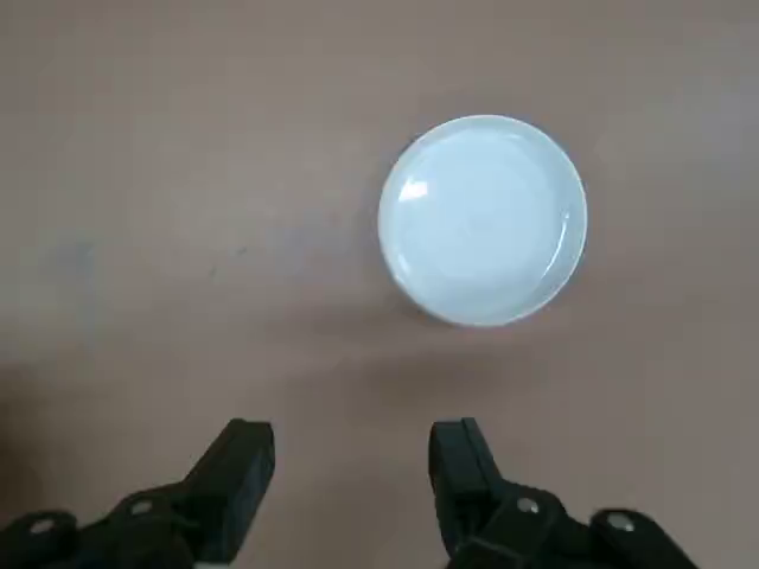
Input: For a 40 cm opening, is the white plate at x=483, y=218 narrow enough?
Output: Yep.
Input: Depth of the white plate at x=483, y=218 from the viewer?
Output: 41.8 cm.
